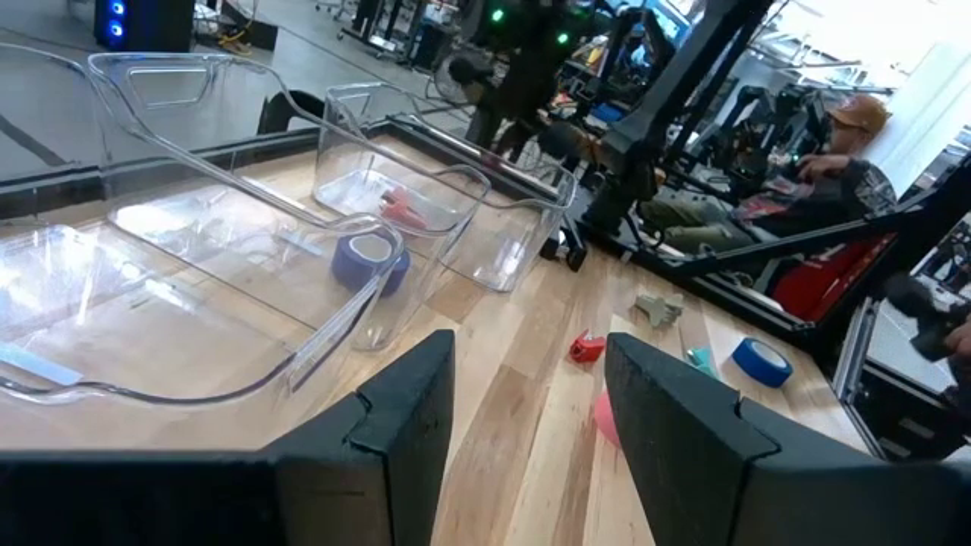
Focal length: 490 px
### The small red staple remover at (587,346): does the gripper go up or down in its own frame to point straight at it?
Move the gripper down.

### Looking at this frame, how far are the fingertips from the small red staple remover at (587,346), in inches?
Something like 13.8in.

